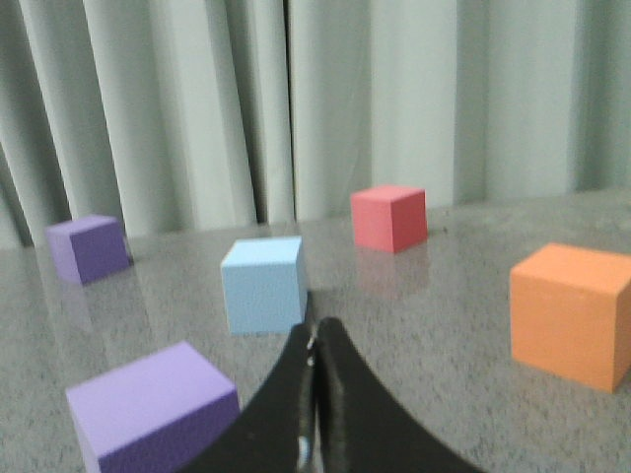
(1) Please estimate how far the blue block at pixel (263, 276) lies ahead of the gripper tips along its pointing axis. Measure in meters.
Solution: Approximately 0.243 meters
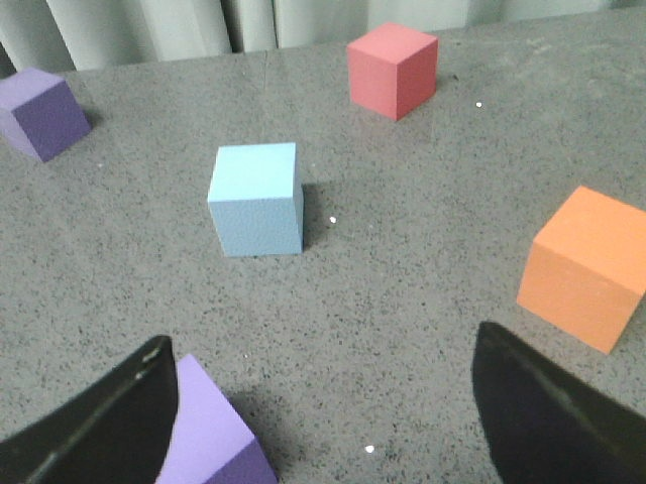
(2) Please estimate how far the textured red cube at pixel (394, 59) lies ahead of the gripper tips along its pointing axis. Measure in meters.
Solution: Approximately 0.376 meters
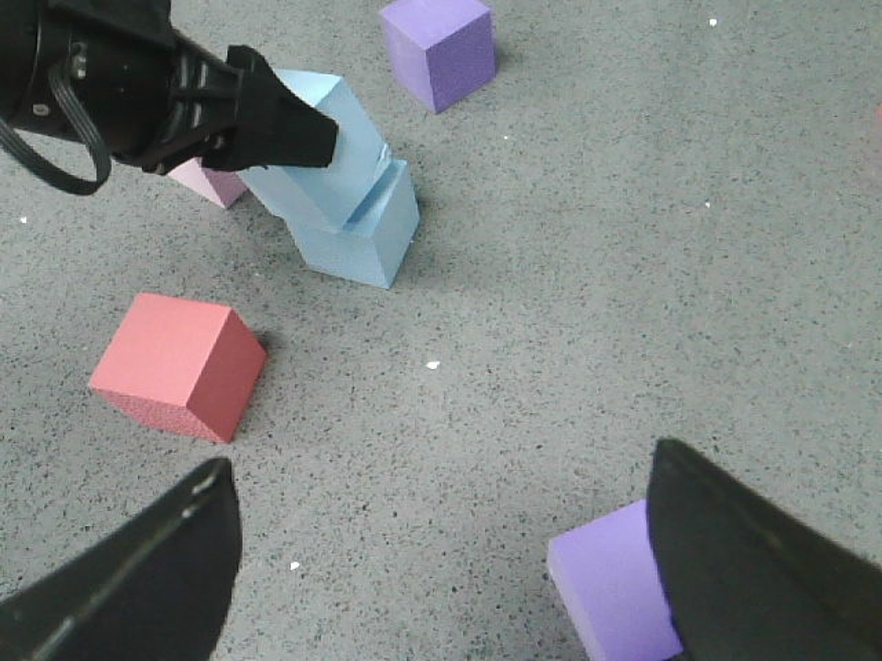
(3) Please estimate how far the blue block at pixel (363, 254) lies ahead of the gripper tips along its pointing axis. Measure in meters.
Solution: Approximately 0.307 meters
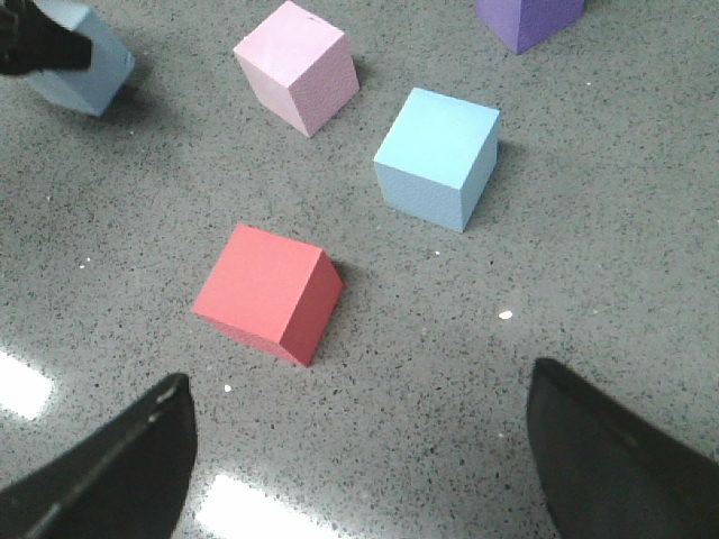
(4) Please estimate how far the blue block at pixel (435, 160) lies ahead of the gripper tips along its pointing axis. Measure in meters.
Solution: Approximately 0.237 meters
